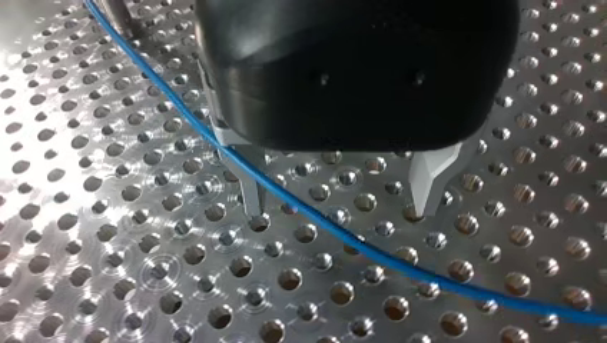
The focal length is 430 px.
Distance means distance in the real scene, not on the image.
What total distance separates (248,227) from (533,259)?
4.39 inches

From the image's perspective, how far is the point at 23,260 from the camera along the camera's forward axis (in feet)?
0.591

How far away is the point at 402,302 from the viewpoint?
0.161 metres

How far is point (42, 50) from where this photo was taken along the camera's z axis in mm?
255

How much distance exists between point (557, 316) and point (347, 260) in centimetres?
7.6

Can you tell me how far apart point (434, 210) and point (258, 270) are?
0.072 m

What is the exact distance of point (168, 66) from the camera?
241mm

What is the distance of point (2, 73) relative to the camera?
0.247 m

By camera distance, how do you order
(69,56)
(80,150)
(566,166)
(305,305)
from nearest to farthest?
(305,305) < (566,166) < (80,150) < (69,56)

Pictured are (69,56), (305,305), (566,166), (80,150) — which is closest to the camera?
(305,305)

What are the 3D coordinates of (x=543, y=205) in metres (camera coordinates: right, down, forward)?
(0.095, 0.008, 0.177)

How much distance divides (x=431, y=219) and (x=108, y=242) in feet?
0.441

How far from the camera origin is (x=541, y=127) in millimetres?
198

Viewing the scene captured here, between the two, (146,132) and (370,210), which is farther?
(146,132)

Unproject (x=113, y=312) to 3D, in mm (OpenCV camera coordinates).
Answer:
(-74, 48, 166)

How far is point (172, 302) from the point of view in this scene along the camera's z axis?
170 millimetres

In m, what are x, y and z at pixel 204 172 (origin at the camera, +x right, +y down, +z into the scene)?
(-0.048, -0.006, 0.198)

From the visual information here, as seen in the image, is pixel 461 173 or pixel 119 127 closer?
pixel 461 173

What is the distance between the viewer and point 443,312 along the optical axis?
0.514 feet

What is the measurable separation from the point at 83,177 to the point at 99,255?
43 millimetres

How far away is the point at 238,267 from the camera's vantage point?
0.578ft

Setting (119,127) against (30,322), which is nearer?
(30,322)

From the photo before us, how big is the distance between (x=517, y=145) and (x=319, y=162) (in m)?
0.088
